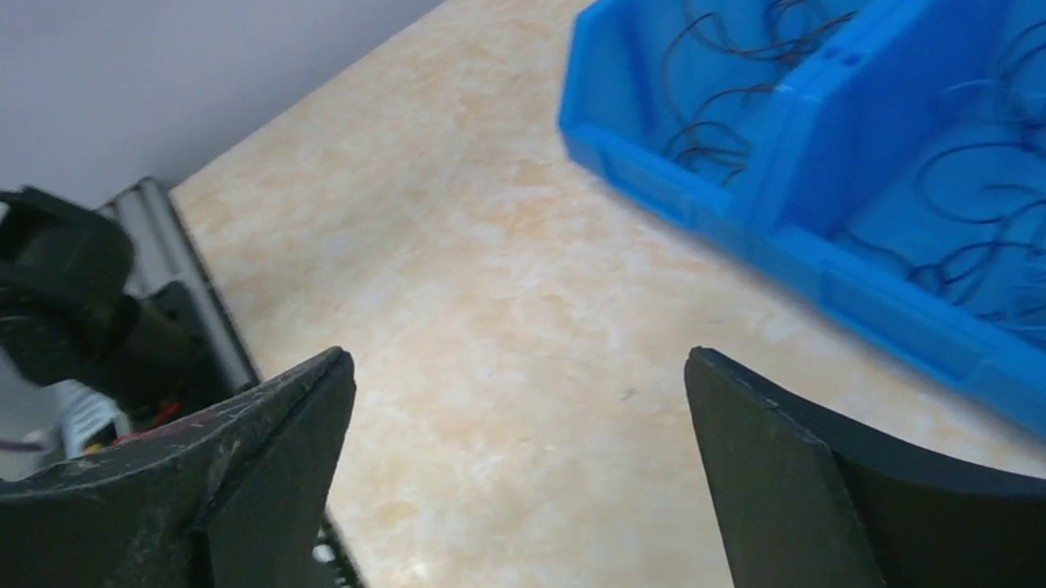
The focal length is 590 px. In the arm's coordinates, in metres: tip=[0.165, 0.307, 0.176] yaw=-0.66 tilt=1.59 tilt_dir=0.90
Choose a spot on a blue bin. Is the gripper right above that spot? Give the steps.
Blue bin: at (929, 220)
Where the gripper would land: (629, 547)
Gap right in the picture ≈ 0.186 m
Gap up in the picture ≈ 0.150 m
Picture right, in the arm's axes = (cos(yaw), sin(yaw)) = (cos(-0.66), sin(-0.66)) = (0.790, -0.613)
Picture up, in the arm's axes = (-sin(yaw), cos(yaw)) = (0.613, 0.790)
Move = gap right × picture right + gap up × picture up = 0.186 × (0.790, -0.613) + 0.150 × (0.613, 0.790) = (0.239, 0.004) m
Target = tip + move = (0.165, 0.307) + (0.239, 0.004) = (0.404, 0.311) m
Distance to move = √(0.239² + 0.004²) = 0.239 m
Lined up (within 0.02 m)? 0.239 ≥ 0.02, so no
